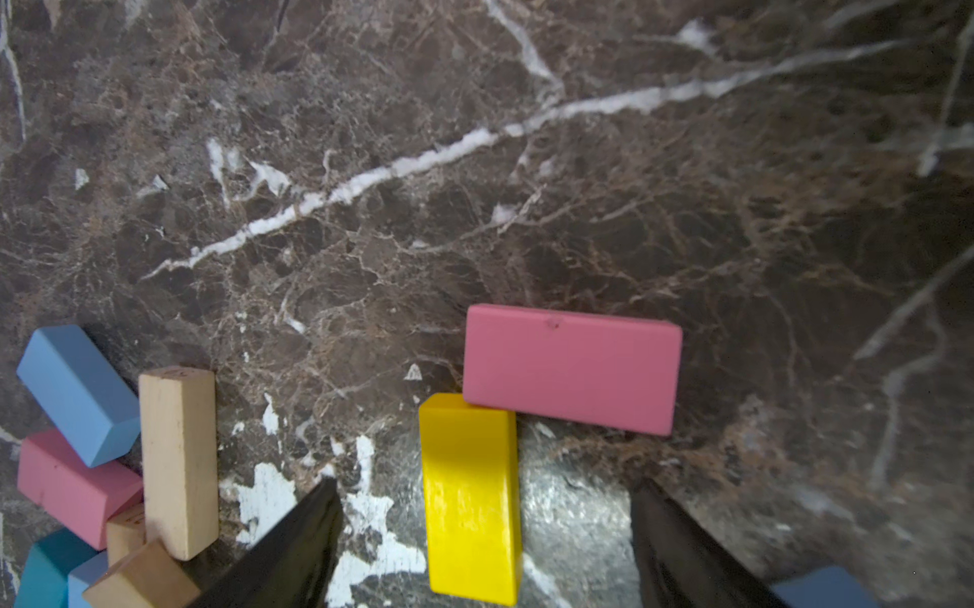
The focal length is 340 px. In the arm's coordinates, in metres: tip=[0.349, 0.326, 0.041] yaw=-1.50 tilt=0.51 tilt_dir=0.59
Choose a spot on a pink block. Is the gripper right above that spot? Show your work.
Pink block: pixel (572, 369)
Spot straight below the gripper: (496, 477)
Error right in the picture ≈ 0.022 m
Error up in the picture ≈ 0.033 m
Picture right, in the arm's axes = (cos(yaw), sin(yaw)) = (cos(-1.50), sin(-1.50)) = (0.071, -0.997)
Picture up, in the arm's axes = (-sin(yaw), cos(yaw)) = (0.997, 0.071)
Move = error right × picture right + error up × picture up = 0.022 × (0.071, -0.997) + 0.033 × (0.997, 0.071) = (0.034, -0.020) m
New position = tip + move = (0.349, 0.326) + (0.034, -0.020) = (0.383, 0.306) m
Distance to move = √(0.034² + (-0.020)²) = 0.039 m
Lined up (within 0.02 m)? 0.039 ≥ 0.02, so no
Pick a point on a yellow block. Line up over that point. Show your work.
Yellow block: pixel (472, 500)
Spot straight below the gripper: (496, 477)
Error right in the picture ≈ -0.008 m
Error up in the picture ≈ -0.009 m
Picture right, in the arm's axes = (cos(yaw), sin(yaw)) = (cos(-1.50), sin(-1.50)) = (0.071, -0.997)
Picture up, in the arm's axes = (-sin(yaw), cos(yaw)) = (0.997, 0.071)
Move = error right × picture right + error up × picture up = -0.008 × (0.071, -0.997) + (-0.009) × (0.997, 0.071) = (-0.010, 0.007) m
New position = tip + move = (0.349, 0.326) + (-0.010, 0.007) = (0.339, 0.333) m
Distance to move = √((-0.010)² + 0.007²) = 0.012 m
Lined up to begin with (within 0.02 m)? 0.012 < 0.02, so yes
